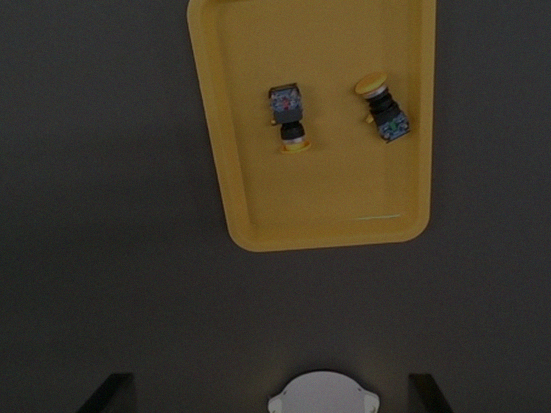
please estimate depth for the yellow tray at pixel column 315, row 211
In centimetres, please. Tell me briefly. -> 64.2 centimeters.
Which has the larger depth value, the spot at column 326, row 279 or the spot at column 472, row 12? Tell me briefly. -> That would be the spot at column 326, row 279.
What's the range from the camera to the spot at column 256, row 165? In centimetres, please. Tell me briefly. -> Roughly 61.8 centimeters.
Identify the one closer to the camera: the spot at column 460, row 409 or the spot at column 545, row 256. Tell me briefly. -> The spot at column 545, row 256 is nearer.
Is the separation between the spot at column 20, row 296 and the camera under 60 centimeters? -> No.
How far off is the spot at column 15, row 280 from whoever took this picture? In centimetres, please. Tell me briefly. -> 73.1 centimeters or so.
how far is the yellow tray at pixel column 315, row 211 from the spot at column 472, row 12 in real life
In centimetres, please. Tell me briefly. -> Just about 30.2 centimeters.
